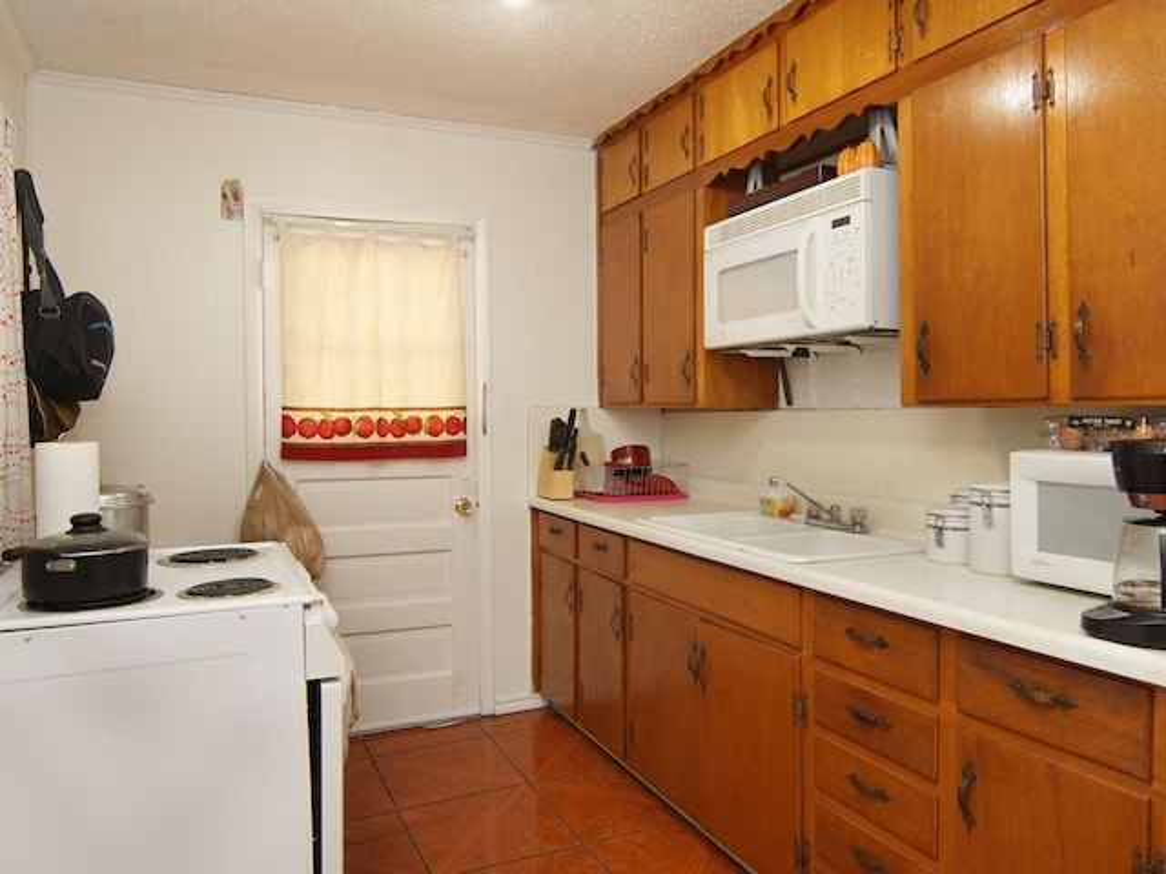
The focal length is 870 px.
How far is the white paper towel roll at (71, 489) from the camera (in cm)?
202.1
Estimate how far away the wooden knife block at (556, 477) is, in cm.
358.2
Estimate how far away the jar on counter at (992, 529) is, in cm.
196.5
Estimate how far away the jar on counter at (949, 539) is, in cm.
211.6
